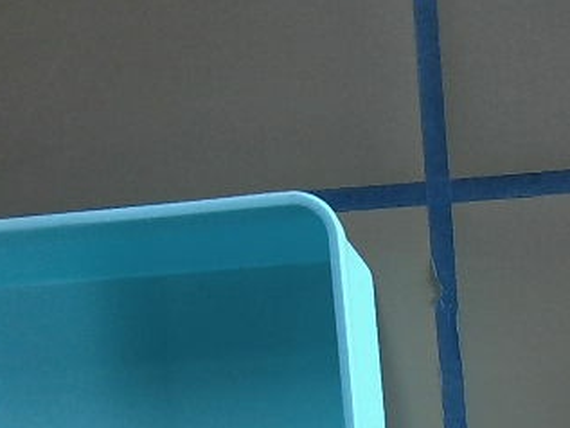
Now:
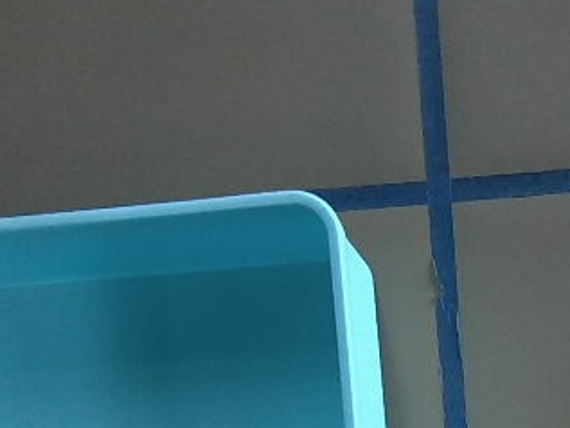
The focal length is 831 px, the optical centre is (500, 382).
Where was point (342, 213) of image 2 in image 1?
[342, 213]
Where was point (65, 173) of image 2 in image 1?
[65, 174]
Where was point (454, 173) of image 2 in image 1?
[453, 174]
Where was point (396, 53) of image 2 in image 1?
[395, 53]
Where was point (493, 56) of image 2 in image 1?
[492, 57]
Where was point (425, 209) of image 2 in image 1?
[424, 210]
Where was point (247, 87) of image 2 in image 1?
[246, 88]
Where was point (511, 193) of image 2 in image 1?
[510, 193]
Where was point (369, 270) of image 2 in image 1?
[369, 271]
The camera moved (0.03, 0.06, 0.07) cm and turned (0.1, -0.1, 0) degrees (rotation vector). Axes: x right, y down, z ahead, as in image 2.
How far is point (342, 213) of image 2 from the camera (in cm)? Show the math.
In image 1: (342, 213)
Lens distortion: small
Without the rotation = (342, 213) rotated by (-0.1, 0.1, 0) degrees = (344, 215)
Disparity in x = 344 - 342 = 2 px, too small to triangulate
Depth ≈ 35.6 cm
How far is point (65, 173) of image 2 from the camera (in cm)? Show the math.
In image 1: (65, 174)
Lens distortion: small
Without the rotation = (65, 174) rotated by (-0.1, 0.1, 0) degrees = (67, 176)
Disparity in y = 176 - 173 = 3 px, too small to triangulate
Depth ≈ 35.8 cm
